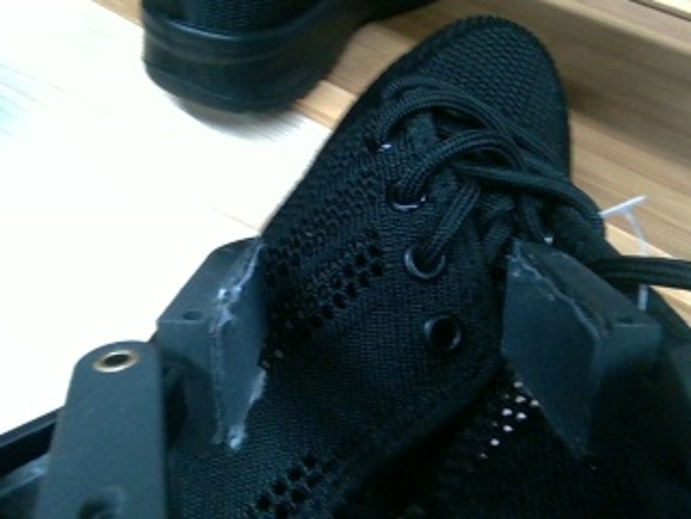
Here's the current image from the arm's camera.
[request] What's the distance from my viewpoint to the spot at (102, 284)?
A) 200 mm
B) 47 mm
C) 412 mm
D) 97 mm
[reply] A
[request] What's the distance from my viewpoint to the spot at (458, 344)?
A) 226 mm
B) 104 mm
[reply] B
[request] What's the distance from my viewpoint to the spot at (627, 191)?
A) 466 mm
B) 989 mm
C) 220 mm
D) 2096 mm
[reply] C
[request] What's the distance from my viewpoint to the spot at (664, 35)?
A) 394 mm
B) 142 mm
C) 280 mm
D) 200 mm
[reply] C
[request] What's the distance from my viewpoint to the spot at (31, 344)?
A) 410 mm
B) 187 mm
C) 898 mm
[reply] B
[request] What's the distance from my viewpoint to the spot at (83, 52)?
A) 459 mm
B) 273 mm
[reply] B
